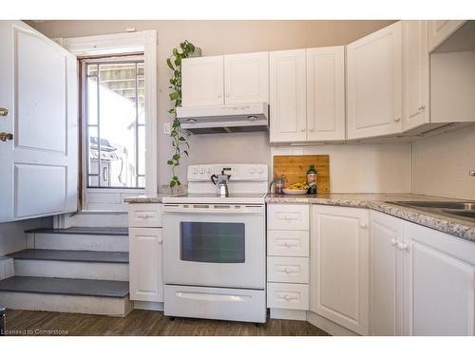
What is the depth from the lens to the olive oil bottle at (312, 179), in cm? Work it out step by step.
Edges: (311, 165), (311, 194)
Real size across the line of sight ≈ 25.2 cm
Size in pixels = 194 − 165 = 29 px
Focal length ≈ 250 px
Depth = focal length × real size ÷ size in pixels = 250 × 25.2 ÷ 29 = 217.2 cm
